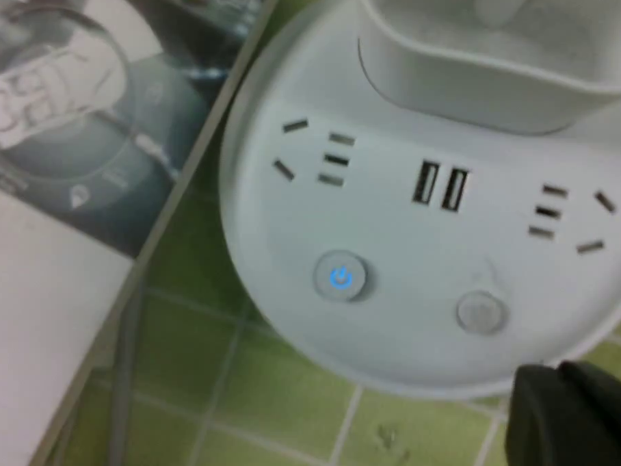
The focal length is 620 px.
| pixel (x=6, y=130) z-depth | 7.6 inches |
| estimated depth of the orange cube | No orange cube in this image |
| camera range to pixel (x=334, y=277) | 7.5 inches |
